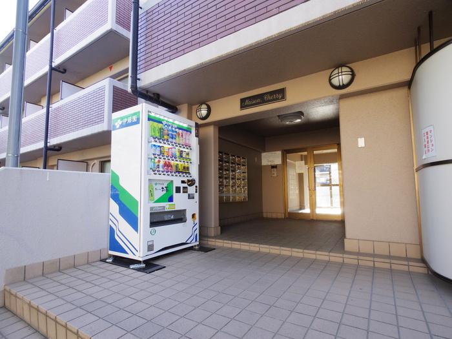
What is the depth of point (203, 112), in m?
3.689
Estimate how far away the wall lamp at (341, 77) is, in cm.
267.2
